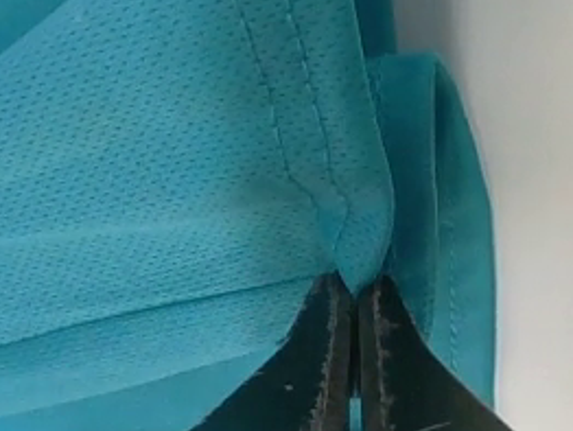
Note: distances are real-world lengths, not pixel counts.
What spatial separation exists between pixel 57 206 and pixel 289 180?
0.045 metres

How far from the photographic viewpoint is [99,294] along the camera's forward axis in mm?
171

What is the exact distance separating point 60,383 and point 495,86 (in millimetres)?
107

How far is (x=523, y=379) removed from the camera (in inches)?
6.81

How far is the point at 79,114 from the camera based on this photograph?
6.15 inches

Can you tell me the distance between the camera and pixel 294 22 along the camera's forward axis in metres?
0.146

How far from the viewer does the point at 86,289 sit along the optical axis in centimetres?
17.1

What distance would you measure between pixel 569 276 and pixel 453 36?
0.052 metres

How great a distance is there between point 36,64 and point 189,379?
2.60 inches

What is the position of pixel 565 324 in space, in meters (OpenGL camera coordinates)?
(0.056, -0.022, -0.167)

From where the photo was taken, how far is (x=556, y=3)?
0.147 m

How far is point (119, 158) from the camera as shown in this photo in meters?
0.159

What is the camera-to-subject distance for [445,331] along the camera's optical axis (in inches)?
6.59

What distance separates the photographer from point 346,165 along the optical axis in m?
0.150

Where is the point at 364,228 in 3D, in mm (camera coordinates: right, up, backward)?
(14, -2, -152)

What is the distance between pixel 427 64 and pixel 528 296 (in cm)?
5.1

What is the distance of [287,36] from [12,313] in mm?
80

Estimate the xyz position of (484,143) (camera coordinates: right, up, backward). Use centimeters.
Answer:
(3.7, 1.3, -15.7)
